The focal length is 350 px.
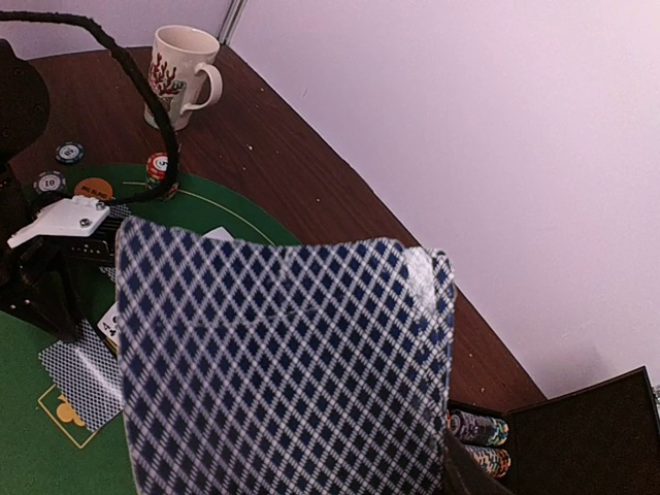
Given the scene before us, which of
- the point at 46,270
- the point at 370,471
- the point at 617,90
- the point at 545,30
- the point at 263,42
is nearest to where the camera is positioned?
the point at 370,471

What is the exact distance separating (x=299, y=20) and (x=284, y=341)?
28.80 inches

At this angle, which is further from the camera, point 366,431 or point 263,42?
point 263,42

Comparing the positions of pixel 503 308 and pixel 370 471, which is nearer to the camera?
pixel 370 471

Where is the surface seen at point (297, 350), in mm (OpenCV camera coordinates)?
(-7, 20, 63)

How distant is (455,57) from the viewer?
18.64 inches

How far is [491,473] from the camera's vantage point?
1.097ft

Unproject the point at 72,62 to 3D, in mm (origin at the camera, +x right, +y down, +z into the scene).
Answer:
(-468, -325, 444)

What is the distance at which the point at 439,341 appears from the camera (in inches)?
2.81

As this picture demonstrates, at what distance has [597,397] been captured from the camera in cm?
33.2

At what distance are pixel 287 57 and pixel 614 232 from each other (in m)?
0.687

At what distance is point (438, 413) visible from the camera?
0.068 meters

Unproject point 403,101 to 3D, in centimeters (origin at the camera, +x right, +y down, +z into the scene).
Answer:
(11.7, -24.2, 55.2)

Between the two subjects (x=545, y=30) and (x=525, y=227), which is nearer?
(x=545, y=30)

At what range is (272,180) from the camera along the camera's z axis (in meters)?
0.512

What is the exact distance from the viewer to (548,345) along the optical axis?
0.518m

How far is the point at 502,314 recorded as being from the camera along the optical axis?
1.831 feet

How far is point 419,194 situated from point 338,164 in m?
0.156

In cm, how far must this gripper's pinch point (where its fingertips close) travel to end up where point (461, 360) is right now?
44.9

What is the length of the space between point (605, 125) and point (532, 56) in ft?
0.476

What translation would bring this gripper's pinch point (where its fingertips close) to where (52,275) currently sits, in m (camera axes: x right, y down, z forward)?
(-0.217, -0.031, 0.114)

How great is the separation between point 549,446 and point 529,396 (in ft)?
0.598

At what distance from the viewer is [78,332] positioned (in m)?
0.249

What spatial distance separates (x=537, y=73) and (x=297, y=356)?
53.1cm

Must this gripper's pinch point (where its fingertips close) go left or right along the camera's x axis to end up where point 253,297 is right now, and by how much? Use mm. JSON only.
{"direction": "left", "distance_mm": 17}

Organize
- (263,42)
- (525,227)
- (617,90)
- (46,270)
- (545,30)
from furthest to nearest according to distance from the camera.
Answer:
1. (263,42)
2. (525,227)
3. (545,30)
4. (617,90)
5. (46,270)

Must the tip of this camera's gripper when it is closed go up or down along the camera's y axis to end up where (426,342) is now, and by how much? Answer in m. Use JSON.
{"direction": "up", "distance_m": 0.034}
